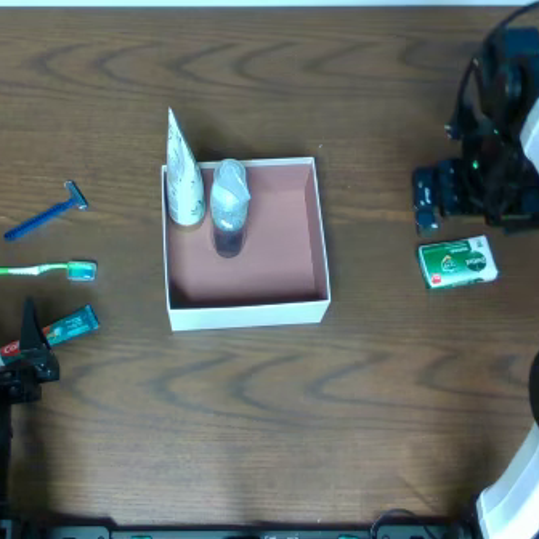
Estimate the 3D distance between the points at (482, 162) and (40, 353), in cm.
45.9
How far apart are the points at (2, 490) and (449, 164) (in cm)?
54.6
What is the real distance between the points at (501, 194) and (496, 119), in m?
0.113
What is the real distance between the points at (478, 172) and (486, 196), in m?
0.029
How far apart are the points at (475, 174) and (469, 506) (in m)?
0.324
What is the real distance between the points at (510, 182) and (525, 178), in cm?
1.3
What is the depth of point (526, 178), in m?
0.692
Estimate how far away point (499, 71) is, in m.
0.600
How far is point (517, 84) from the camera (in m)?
0.592
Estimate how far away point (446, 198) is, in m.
0.745
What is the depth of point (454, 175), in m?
0.756
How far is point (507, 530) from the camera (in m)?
0.642
